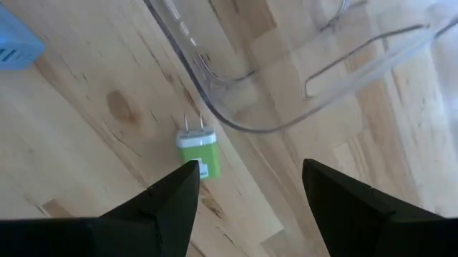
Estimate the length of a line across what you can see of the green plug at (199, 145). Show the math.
Actual size ≈ 3.1 cm
Opposite edges: (178, 148), (217, 143)
Apparent size = √((217 - 178)² + (148 - 143)²) = 39 px
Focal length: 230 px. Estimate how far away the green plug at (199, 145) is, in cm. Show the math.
Depth = focal length · actual size / apparent size = 230 · 3.1 / 39 = 18.3 cm
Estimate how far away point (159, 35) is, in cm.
18.8
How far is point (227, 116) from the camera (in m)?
0.217
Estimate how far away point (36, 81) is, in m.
0.180
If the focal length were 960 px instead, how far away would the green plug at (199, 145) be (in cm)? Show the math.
Depth = focal length · actual size / apparent size = 960 · 3.1 / 39 = 76.3 cm
